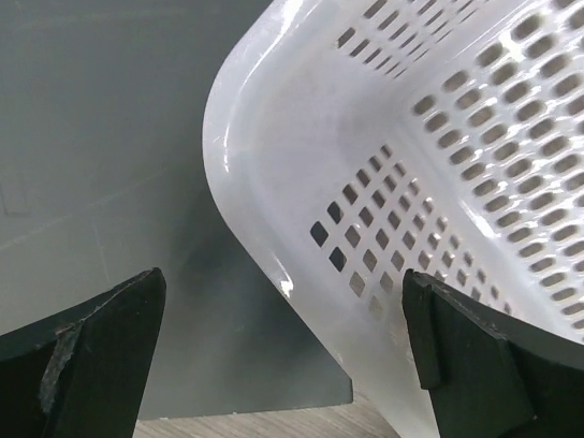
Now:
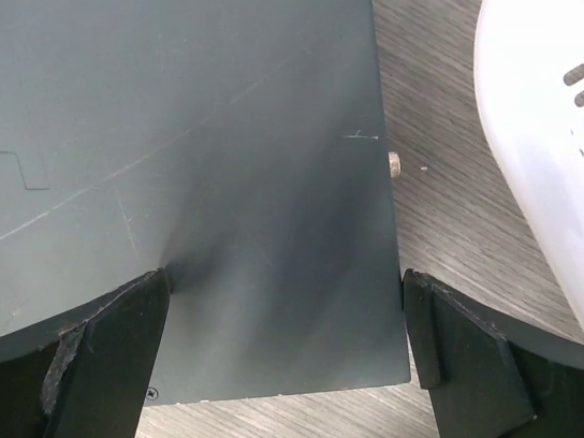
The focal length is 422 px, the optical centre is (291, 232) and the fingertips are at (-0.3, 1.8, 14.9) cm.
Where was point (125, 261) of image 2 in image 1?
[97, 285]
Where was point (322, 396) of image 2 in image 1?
[273, 416]
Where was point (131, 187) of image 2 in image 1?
[106, 218]
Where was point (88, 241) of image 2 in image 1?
[63, 264]
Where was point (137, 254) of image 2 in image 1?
[109, 280]
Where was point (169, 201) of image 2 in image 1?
[140, 232]
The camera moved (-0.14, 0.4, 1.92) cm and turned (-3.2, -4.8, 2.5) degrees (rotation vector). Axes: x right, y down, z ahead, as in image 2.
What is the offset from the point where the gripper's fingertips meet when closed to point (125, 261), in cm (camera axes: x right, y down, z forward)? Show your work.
Match in image 1: (97, 285)
Lens distortion: small
Without the rotation = (97, 285) rotated by (3.2, 4.8, -2.5) degrees = (141, 267)
Disparity in x = 141 - 125 = 16 px
Pixels from centre = 141 - 291 = -150 px
Depth = (focal length * move right - pixels from centre * move ahead) / disparity = (422 * (-0.14) - (-150) * 1.92) / 16 = (-59.08 - (-288)) / 16 = 228.92 / 16 = 14.3 cm
Right of the camera = (x - centre x) * depth / focal length = (125 - 291) * 14.3 / 422 = -5.6 cm
Down from the camera = (y - centre y) * depth / focal length = (261 - 232) * 14.3 / 422 = 1.0 cm
Offset = (right, down, depth) - fingertips = (-5.6, 1.0, 14.3) - (-0.3, 1.8, 14.9) = (-5.3, -0.8, -0.6) cm
Between the fingers? no
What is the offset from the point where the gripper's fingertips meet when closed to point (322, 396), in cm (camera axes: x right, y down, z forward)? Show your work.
Match in image 1: (273, 416)
Lens distortion: small
Without the rotation = (273, 416) rotated by (3.2, 4.8, -2.5) degrees = (316, 389)
Disparity in y = 389 - 396 = -7 px, too small to triangulate
Estimated depth ≈ 20.7 cm
Right of the camera = (x - centre x) * depth / focal length = (322 - 291) * 20.7 / 422 = 1.5 cm
Down from the camera = (y - centre y) * depth / focal length = (396 - 232) * 20.7 / 422 = 8.0 cm
Offset = (right, down, depth) - fingertips = (1.5, 8.0, 20.7) - (-0.3, 1.8, 14.9) = (1.8, 6.2, 5.8) cm
Between the fingers? no
